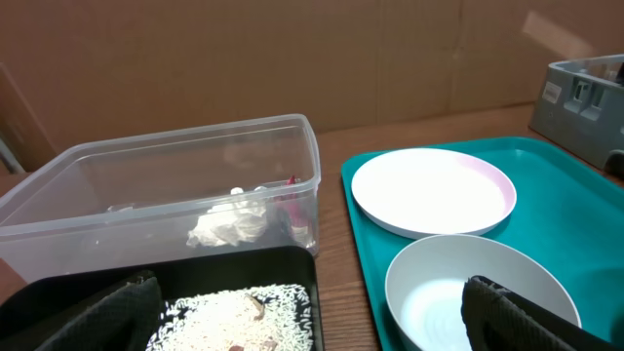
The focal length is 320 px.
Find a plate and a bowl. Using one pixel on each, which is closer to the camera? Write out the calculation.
Plate: at (430, 191), depth ≈ 39.7 cm
Bowl: at (436, 263), depth ≈ 27.1 cm
Compare the depths: 27.1 < 39.7
Closer to the camera: bowl
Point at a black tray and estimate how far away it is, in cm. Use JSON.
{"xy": [235, 271], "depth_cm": 28.9}
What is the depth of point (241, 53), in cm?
53.4
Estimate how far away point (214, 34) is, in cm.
51.6
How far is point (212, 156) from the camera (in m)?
0.43
